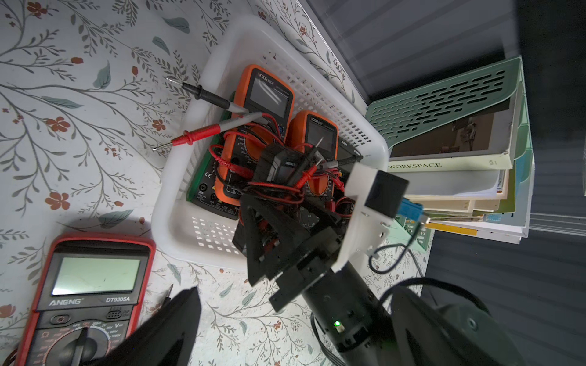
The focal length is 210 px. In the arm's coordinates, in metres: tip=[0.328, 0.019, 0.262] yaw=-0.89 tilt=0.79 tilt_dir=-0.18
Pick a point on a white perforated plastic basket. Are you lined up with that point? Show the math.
White perforated plastic basket: at (192, 234)
Going straight down, the gripper lands at: (197, 230)
Offset right in the picture ≈ -0.008 m
Offset up in the picture ≈ -0.001 m
Picture right, in the arm's axes = (cos(yaw), sin(yaw)) = (cos(-0.89), sin(-0.89)) = (0.629, -0.777)
Picture up, in the arm's axes = (-sin(yaw), cos(yaw)) = (0.777, 0.629)
Move = offset right × picture right + offset up × picture up = -0.008 × (0.629, -0.777) + (-0.001) × (0.777, 0.629) = (-0.006, 0.006) m
Goal = tip + move = (0.328, 0.019) + (-0.006, 0.006) = (0.322, 0.025) m
Distance to move = √((-0.006)² + 0.006²) = 0.008 m
Lined up (within 0.02 m)? 0.008 < 0.02, so yes
